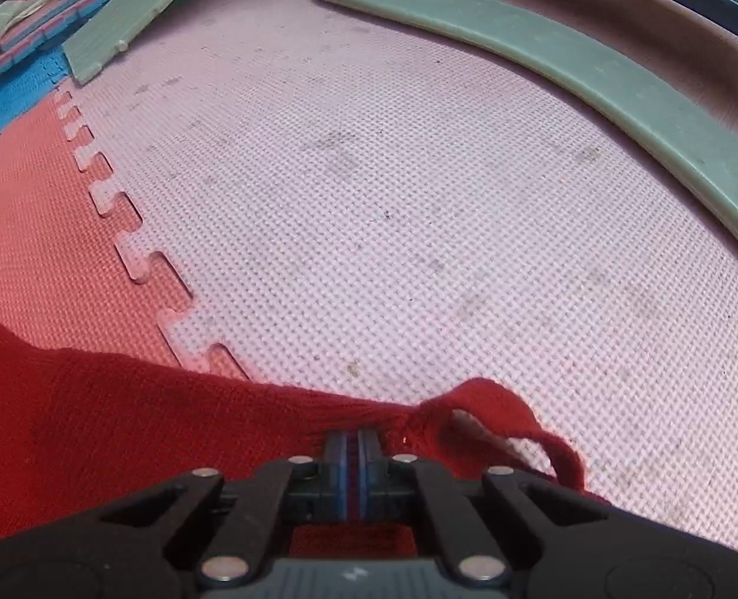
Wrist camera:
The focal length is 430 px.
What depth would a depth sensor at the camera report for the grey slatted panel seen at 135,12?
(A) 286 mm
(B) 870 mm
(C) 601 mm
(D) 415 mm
(D) 415 mm
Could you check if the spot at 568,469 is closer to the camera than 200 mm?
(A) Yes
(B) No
(A) Yes
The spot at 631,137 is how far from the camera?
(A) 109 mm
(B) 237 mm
(B) 237 mm
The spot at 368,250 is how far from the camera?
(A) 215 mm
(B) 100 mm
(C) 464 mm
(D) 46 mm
(A) 215 mm
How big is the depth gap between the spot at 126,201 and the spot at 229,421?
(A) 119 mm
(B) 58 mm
(A) 119 mm
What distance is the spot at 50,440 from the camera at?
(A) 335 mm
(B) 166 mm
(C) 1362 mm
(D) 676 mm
(B) 166 mm
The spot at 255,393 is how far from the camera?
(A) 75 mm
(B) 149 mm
(B) 149 mm
